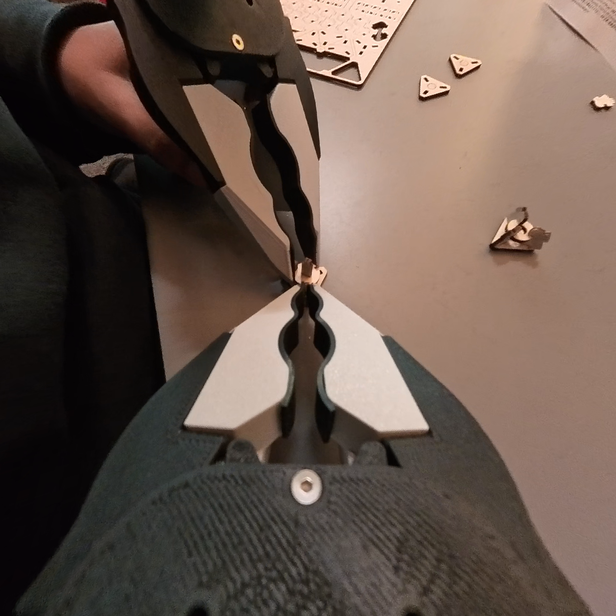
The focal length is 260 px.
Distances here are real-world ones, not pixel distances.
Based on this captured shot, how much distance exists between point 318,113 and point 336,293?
17.5cm

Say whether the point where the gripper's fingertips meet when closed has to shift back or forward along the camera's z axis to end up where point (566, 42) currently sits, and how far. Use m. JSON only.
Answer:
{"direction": "forward", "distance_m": 0.104}

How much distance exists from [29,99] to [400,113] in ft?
0.866

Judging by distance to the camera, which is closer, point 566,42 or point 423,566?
point 423,566

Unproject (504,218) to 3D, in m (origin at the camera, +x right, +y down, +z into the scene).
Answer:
(0.145, -0.065, 0.190)

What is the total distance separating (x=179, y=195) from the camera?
0.670 ft

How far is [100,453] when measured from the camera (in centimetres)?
13.1

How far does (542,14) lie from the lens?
0.894ft

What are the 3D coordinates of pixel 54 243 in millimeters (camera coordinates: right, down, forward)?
(-116, -30, 118)

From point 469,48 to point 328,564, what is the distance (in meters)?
0.400

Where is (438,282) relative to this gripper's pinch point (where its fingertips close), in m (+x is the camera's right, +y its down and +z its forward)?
(0.089, -0.003, 0.023)

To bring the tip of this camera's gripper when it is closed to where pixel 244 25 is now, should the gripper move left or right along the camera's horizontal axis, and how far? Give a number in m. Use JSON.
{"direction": "left", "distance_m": 0.030}

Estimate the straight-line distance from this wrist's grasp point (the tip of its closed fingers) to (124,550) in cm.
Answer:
12.7

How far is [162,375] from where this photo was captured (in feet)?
0.535

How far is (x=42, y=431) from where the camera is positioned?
106 millimetres

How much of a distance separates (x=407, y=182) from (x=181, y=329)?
0.200m

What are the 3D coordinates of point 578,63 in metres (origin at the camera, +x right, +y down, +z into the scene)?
(0.258, -0.233, 0.246)

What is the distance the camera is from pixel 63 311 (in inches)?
4.69

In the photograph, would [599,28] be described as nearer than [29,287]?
No

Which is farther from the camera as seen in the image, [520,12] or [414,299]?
[520,12]

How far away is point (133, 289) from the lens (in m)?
0.167

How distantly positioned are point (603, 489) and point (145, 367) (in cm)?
26.0

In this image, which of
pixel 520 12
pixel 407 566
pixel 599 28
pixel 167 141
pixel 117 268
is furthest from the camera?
pixel 520 12

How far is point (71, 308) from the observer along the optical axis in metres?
0.135

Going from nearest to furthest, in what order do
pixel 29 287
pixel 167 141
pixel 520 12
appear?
pixel 29 287 → pixel 167 141 → pixel 520 12

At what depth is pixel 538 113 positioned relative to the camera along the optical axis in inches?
8.86

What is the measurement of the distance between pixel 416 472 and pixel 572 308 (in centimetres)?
18.8
